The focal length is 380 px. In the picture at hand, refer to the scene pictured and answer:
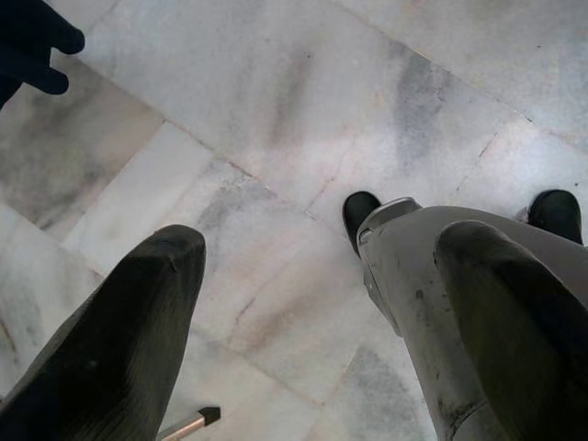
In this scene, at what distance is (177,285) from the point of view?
3.06 inches

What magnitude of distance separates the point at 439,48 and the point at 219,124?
0.387 m

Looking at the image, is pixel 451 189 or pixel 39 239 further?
pixel 39 239

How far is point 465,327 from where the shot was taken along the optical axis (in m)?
0.093

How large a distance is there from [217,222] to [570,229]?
565mm

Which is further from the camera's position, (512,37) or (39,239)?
(39,239)

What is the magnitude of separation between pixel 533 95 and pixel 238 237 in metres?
0.533

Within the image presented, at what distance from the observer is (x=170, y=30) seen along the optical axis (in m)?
0.655

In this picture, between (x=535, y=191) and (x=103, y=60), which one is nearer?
(x=535, y=191)

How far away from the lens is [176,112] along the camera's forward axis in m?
0.658

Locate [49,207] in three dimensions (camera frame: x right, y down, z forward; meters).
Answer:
(-0.472, -0.024, 0.696)

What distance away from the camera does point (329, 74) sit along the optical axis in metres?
0.625

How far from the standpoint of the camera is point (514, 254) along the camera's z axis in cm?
7.8

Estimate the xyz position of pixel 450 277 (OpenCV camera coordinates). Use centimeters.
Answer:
(4.0, 1.5, 9.8)

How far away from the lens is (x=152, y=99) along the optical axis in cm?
66.3

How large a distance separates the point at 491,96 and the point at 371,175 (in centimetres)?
22.7

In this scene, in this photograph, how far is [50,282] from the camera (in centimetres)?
70.1

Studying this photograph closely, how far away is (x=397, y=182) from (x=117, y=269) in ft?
1.903

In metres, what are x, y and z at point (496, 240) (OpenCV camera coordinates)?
(0.046, 0.005, 0.087)

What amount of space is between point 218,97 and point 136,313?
63.9 cm

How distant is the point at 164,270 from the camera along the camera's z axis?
0.073 m
